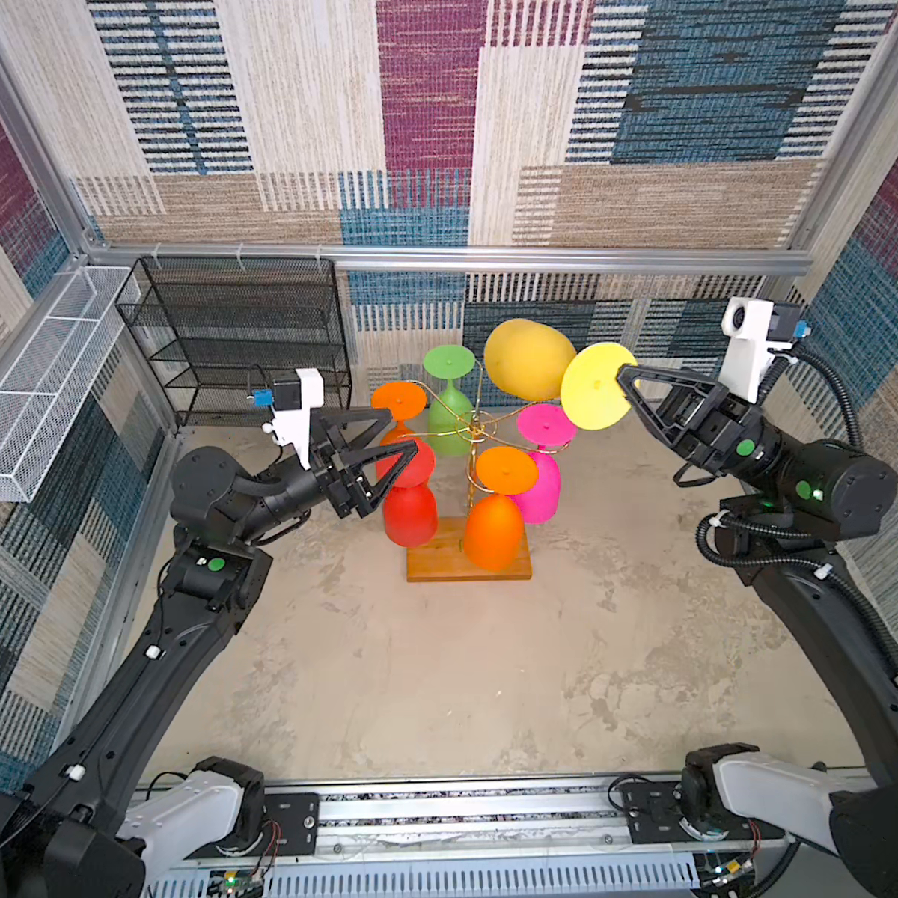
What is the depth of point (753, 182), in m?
0.903
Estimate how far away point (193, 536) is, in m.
0.558
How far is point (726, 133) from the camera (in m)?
0.844
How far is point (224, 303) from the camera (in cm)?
105.1
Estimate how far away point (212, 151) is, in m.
0.848
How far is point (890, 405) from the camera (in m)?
0.806
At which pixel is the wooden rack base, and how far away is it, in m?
(435, 560), 0.994 m
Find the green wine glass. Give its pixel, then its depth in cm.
(449, 432), 77.1 cm
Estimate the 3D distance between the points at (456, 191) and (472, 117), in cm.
10.9
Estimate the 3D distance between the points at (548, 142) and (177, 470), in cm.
72.4
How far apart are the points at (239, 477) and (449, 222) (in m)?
0.651
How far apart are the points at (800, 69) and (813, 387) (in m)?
0.475
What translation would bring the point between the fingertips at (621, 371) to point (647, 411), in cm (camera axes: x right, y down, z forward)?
2.4, 3.5, 0.4
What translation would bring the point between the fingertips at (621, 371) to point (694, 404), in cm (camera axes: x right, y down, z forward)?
6.4, 2.8, 0.1
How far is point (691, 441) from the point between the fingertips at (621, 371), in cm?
8.3
